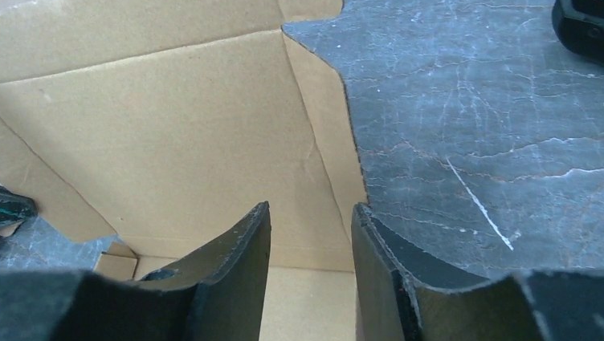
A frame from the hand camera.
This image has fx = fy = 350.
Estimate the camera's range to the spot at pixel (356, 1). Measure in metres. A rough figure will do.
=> It's roughly 0.31 metres from the lens.
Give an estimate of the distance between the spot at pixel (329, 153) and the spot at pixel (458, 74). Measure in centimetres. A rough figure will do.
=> Roughly 15 centimetres in a straight line.
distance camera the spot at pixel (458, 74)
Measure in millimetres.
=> Somewhere near 247 millimetres.
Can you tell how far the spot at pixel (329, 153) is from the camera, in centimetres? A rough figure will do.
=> Looks like 15 centimetres.
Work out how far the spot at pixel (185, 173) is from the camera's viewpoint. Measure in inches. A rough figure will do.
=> That's 8 inches.
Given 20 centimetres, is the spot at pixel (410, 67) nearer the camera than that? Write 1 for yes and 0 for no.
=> 0
